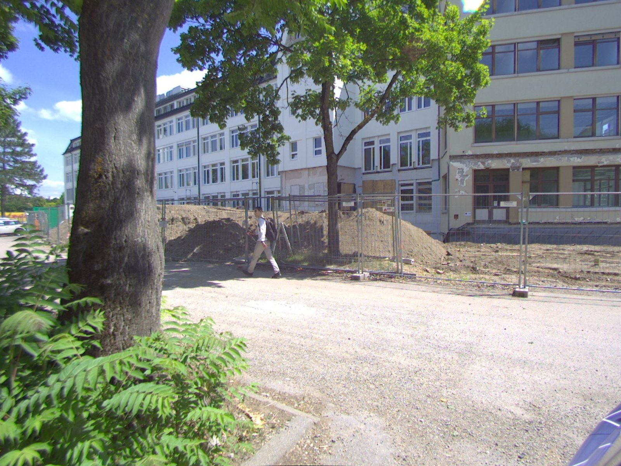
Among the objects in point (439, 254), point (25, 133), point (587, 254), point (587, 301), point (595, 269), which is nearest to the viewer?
point (587, 301)

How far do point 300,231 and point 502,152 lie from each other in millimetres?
17261

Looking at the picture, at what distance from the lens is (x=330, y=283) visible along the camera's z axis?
875cm

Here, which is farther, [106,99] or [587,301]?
[587,301]

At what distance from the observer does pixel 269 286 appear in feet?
27.7

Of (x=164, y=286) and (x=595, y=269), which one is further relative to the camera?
(x=595, y=269)

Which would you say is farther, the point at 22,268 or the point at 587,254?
the point at 587,254

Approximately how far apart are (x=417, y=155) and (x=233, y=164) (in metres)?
25.8

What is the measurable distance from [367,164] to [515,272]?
29.1 m

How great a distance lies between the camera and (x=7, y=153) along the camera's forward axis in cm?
5288

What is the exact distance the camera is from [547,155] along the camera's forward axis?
24.6 m

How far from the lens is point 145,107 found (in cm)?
251

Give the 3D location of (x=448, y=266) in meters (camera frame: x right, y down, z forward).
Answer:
(4.03, 0.93, 11.31)

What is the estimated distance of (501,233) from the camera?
25.4 metres

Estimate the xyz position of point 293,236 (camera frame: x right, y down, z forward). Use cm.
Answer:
(-65, 13, 1490)

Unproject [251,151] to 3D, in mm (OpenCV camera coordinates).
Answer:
(-2165, -2877, 14073)

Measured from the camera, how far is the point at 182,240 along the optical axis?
14.9m

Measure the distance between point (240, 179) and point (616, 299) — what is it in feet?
148

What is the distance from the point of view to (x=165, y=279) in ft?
30.2

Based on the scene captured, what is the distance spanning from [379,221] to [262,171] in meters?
33.0

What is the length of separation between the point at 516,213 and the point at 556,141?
4818mm

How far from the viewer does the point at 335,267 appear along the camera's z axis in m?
9.84

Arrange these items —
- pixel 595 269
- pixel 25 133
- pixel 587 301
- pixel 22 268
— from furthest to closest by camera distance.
1. pixel 25 133
2. pixel 595 269
3. pixel 587 301
4. pixel 22 268
